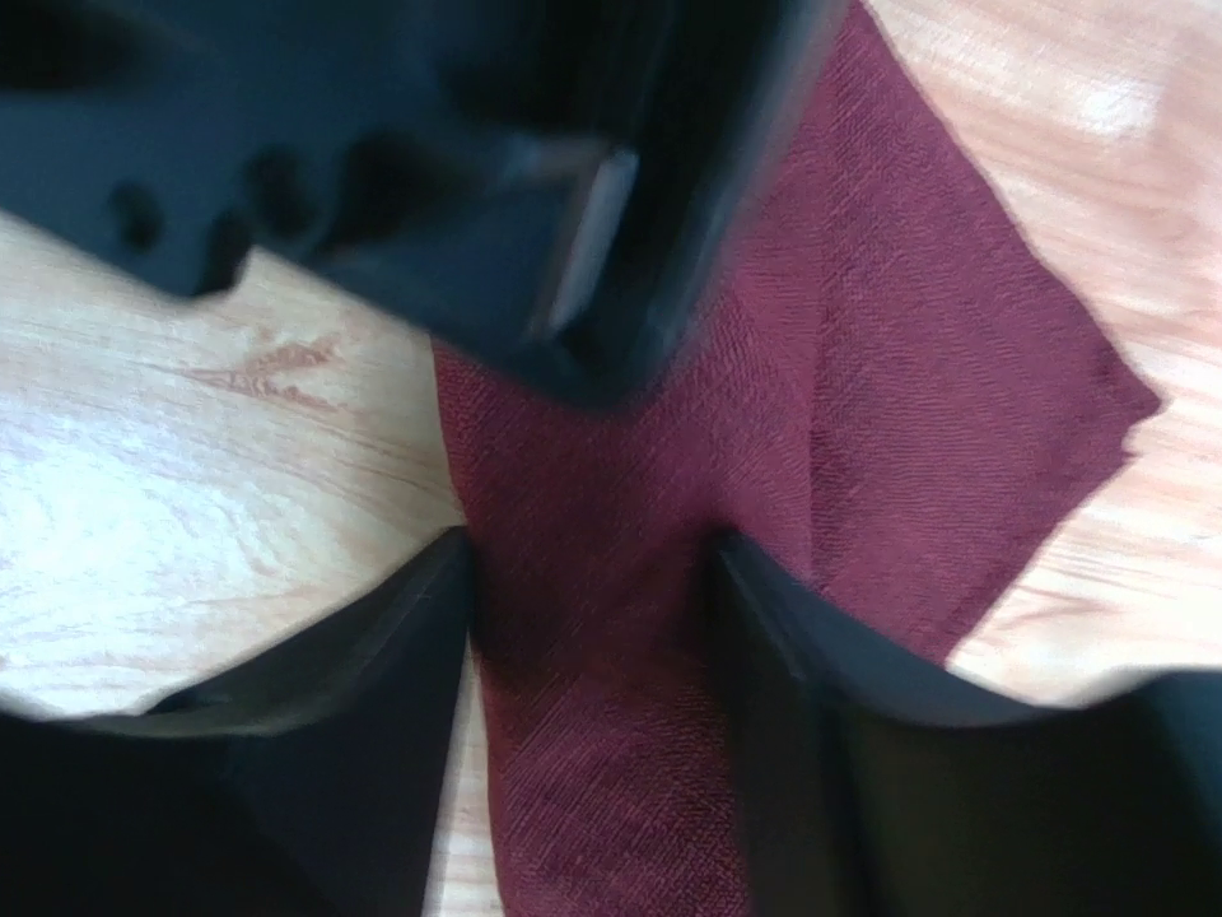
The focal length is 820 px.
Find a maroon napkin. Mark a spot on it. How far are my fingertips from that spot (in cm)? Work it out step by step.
Where the fingertips would meet: at (588, 550), depth ≈ 14.9 cm
Maroon napkin: at (887, 418), depth ≈ 16.6 cm
Ahead = object depth - fingertip depth = 16.6 - 14.9 = 1.7 cm
Right of the fingertips ≈ 6.1 cm
Down from the fingertips ≈ -2.5 cm
Straight-line distance = √(ahead² + right² + down²) = √(1.7² + 6.1² + (-2.5)²) = 6.8 cm
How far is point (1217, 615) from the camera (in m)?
0.204
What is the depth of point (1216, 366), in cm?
19.0
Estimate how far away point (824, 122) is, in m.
0.151
